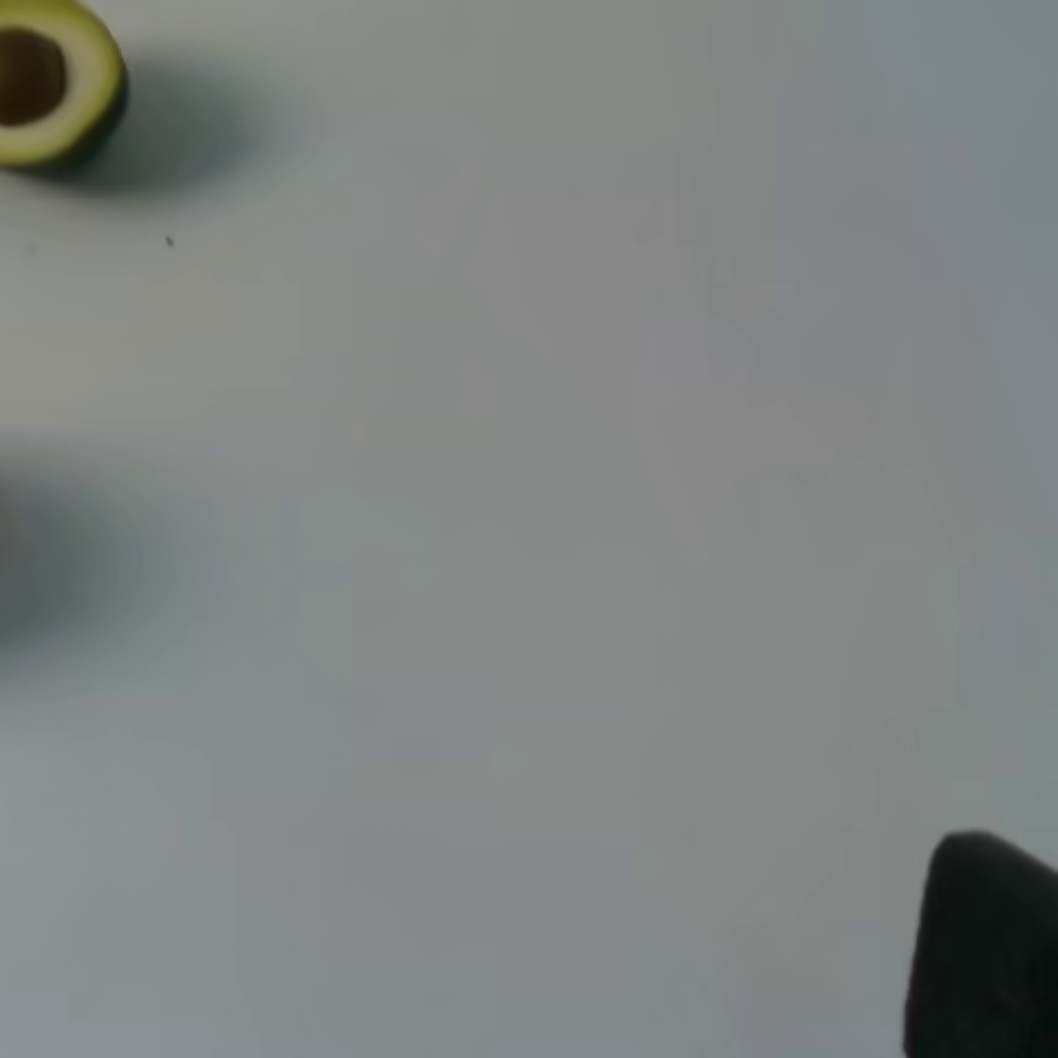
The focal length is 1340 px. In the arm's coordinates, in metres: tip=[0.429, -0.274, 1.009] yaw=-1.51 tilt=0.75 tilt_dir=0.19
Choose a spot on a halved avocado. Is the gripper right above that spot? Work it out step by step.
Halved avocado: at (20, 82)
Going straight down, the gripper lands at: (443, 969)
Gap right in the picture ≈ -0.137 m
Gap up in the picture ≈ 0.290 m
Picture right, in the arm's axes = (cos(yaw), sin(yaw)) = (cos(-1.51), sin(-1.51)) = (0.061, -0.998)
Picture up, in the arm's axes = (-sin(yaw), cos(yaw)) = (0.998, 0.061)
Move = gap right * picture right + gap up * picture up = -0.137 * (0.061, -0.998) + 0.290 * (0.998, 0.061) = (0.281, 0.154) m
New position = tip + move = (0.429, -0.274) + (0.281, 0.154) = (0.710, -0.120) m
Length of the move = sqrt(0.281^2 + 0.154^2) = 0.320 m
Lined up (within 0.02 m)? 0.320 >= 0.02, so no
